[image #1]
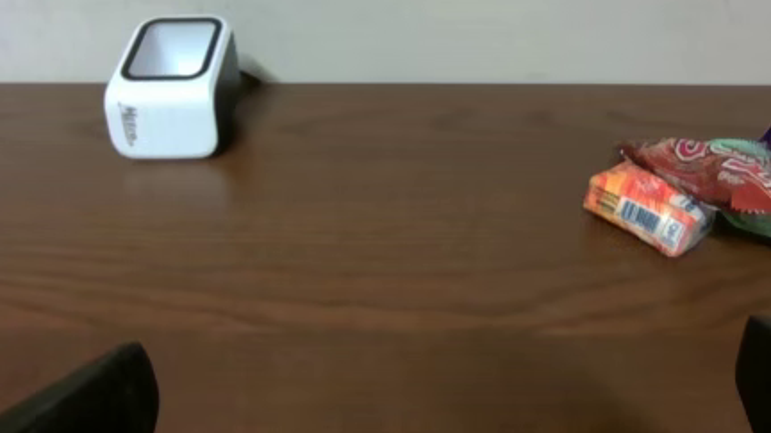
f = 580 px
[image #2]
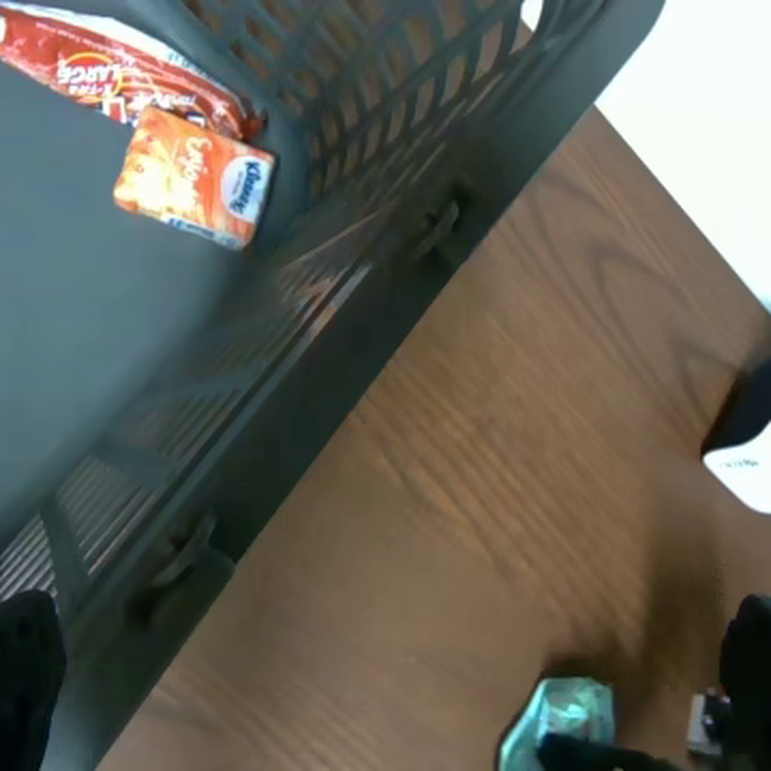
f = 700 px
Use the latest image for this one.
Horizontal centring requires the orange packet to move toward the right.
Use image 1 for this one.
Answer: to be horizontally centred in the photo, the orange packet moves left.
